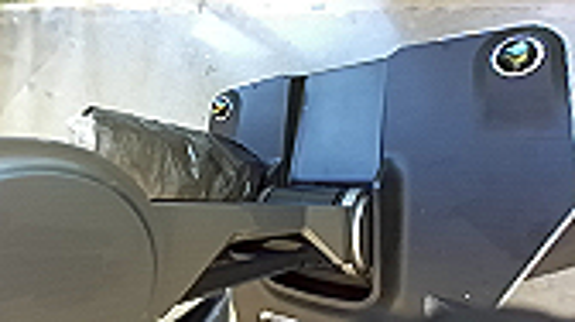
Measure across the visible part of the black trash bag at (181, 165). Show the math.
Actual span: about 24.3 cm
Opposite edges: (97, 146), (257, 183)
Span in the image = sqrt((257 - 97)^2 + (183 - 146)^2) = 164 px
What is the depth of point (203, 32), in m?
1.138
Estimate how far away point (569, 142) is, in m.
0.354
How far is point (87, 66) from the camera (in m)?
1.644
